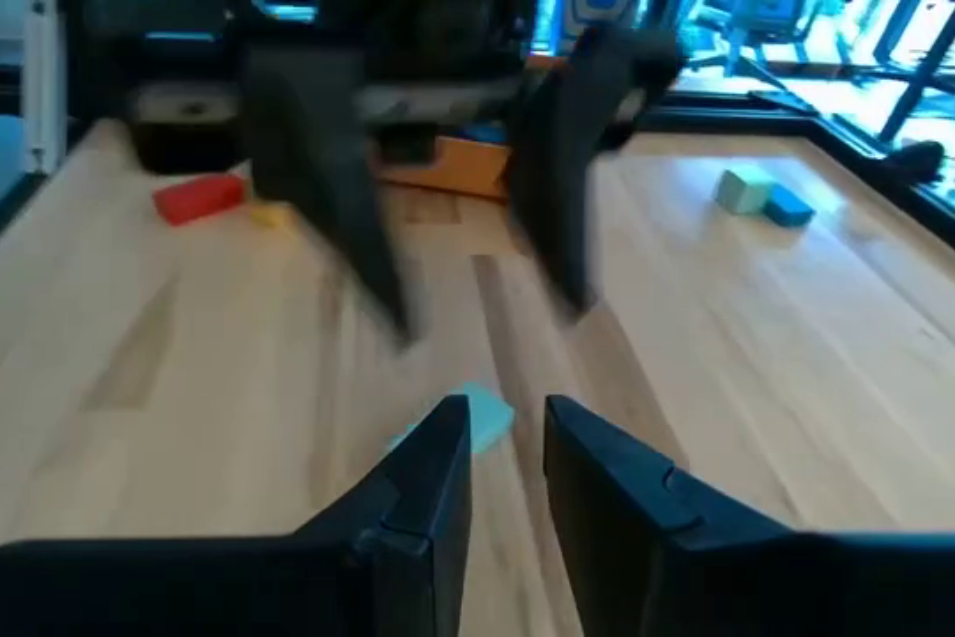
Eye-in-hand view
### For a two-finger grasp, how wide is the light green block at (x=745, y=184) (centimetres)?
4.1 cm.

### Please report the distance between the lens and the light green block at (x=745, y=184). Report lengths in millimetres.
470 mm.

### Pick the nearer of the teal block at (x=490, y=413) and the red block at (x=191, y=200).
The teal block.

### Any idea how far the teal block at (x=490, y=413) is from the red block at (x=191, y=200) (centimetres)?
27.4 cm.

